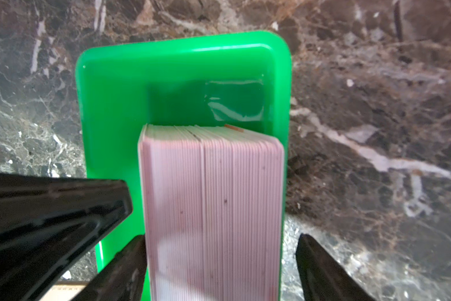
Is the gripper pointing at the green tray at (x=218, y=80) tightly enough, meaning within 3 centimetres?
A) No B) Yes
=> A) No
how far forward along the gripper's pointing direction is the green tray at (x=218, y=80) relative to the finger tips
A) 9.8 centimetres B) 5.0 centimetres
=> B) 5.0 centimetres
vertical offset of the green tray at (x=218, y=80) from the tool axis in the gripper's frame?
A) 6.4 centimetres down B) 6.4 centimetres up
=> B) 6.4 centimetres up
